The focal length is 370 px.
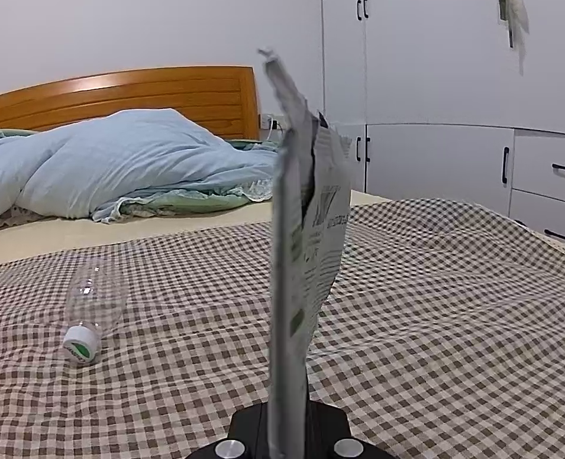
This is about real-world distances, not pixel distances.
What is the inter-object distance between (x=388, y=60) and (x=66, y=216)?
4.607 ft

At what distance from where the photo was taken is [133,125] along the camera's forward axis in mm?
984

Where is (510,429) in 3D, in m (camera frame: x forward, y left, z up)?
(0.166, -0.142, -0.116)

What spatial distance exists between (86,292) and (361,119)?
1630 mm

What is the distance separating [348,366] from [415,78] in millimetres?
1388

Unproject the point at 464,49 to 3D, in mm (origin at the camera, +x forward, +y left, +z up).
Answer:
(1063, -625, 659)

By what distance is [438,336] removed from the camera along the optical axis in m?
0.282

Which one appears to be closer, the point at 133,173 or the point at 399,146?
the point at 133,173

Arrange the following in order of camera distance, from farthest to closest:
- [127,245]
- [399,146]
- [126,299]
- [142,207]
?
[399,146] > [142,207] > [127,245] > [126,299]

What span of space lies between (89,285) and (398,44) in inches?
60.28

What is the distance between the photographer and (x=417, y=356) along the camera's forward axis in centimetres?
25.5

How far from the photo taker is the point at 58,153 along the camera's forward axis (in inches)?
37.38

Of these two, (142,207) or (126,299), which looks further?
(142,207)

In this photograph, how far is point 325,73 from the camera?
197.1 centimetres

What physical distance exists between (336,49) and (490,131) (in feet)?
3.610

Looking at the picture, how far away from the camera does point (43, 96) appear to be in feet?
4.500

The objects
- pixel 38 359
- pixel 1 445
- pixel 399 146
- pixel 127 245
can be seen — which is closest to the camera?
pixel 1 445

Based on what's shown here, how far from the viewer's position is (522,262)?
1.490 feet

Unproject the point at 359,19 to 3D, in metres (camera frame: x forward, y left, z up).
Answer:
(1.597, -0.374, 1.074)

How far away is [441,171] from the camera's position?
1.269 meters

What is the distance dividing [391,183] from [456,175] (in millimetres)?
378

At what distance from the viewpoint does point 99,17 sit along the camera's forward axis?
1455 millimetres

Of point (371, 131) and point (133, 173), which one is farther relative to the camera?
point (371, 131)
